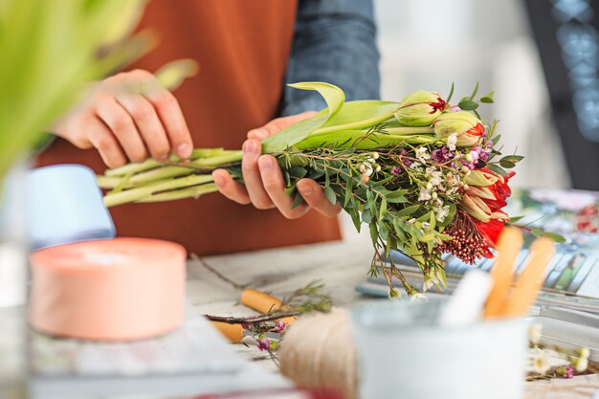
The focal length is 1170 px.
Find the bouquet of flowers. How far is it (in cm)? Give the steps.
Pixel: (370, 174)
Edge pixels: (98, 177), (508, 180)
Span in the image = √((508 − 98)² + (180 − 177)²) = 410 px
True span ≈ 33.9 cm
Depth = focal length × true span ÷ span in the image = 1170 × 33.9 ÷ 410 = 96.7 cm
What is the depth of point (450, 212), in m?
0.955
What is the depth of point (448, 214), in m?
0.954
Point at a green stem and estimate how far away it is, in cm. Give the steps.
Pixel: (157, 164)
Edge pixels: (104, 174), (236, 151)
Span in the image = √((236 − 104)² + (174 − 151)²) = 134 px
True span ≈ 13.3 cm
Depth = focal length × true span ÷ span in the image = 1170 × 13.3 ÷ 134 = 116.1 cm
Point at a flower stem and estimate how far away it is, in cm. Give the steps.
Pixel: (154, 189)
Edge pixels: (104, 201), (211, 176)
Span in the image = √((211 − 104)² + (201 − 176)²) = 110 px
True span ≈ 11.0 cm
Depth = focal length × true span ÷ span in the image = 1170 × 11.0 ÷ 110 = 117.0 cm
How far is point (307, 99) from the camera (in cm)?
135.4
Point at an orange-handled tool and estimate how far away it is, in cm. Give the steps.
Pixel: (503, 271)
Edge pixels: (491, 318), (514, 228)
Span in the image = √((514 − 491)² + (318 − 228)²) = 93 px
True span ≈ 6.0 cm
Depth = focal length × true span ÷ span in the image = 1170 × 6.0 ÷ 93 = 75.5 cm
